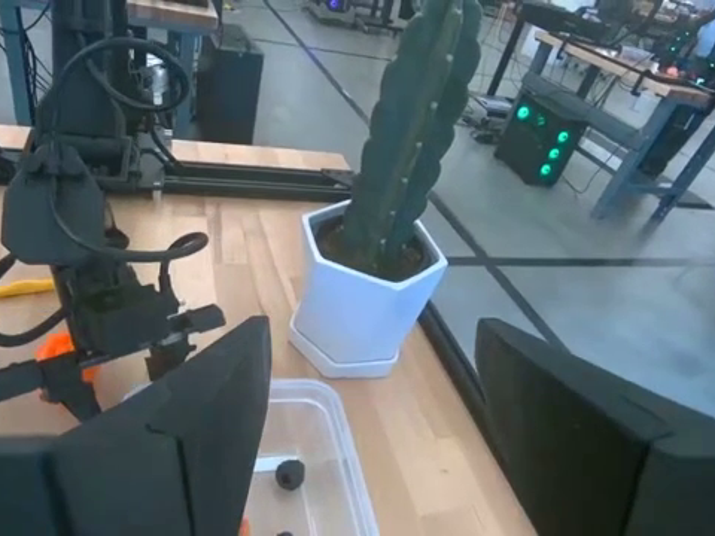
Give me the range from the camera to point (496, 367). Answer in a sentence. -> The z-distance from the camera to point (496, 367) is 95 mm.
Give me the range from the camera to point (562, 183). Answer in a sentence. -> The z-distance from the camera to point (562, 183) is 3634 mm.
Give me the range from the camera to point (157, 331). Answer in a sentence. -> The z-distance from the camera to point (157, 331) is 337 mm.
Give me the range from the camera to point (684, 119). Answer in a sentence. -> The z-distance from the camera to point (684, 119) is 3097 mm.
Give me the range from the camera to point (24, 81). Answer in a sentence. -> The z-distance from the camera to point (24, 81) is 1663 mm.
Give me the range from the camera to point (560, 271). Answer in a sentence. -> The z-distance from the camera to point (560, 271) is 2592 mm.
